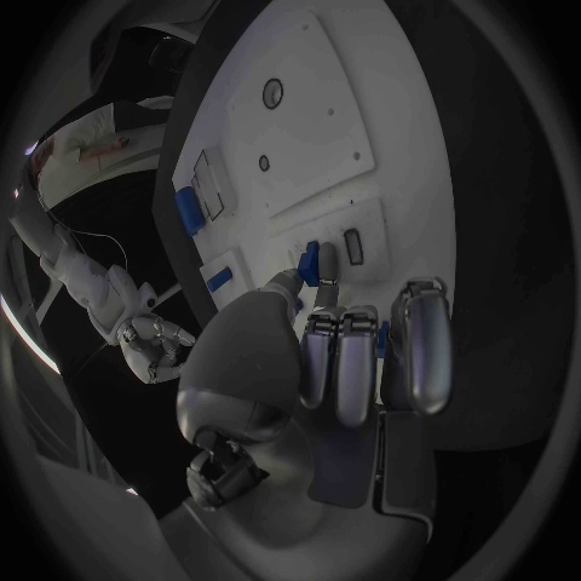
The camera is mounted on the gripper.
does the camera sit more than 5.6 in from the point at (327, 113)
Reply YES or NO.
NO
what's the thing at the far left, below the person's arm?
a white robot arm with a hand
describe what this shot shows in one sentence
A fisheye wrist view of a robot hand holding a blue piece over a white table with slotted and holed white boards, with another robot arm and part of a person off to the left.
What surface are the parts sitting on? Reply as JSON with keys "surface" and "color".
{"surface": "table", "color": "white"}
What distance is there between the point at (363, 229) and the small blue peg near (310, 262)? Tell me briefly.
About 1.8 in, straight-line.
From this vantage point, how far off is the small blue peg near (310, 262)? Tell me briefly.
5.0 in or so.
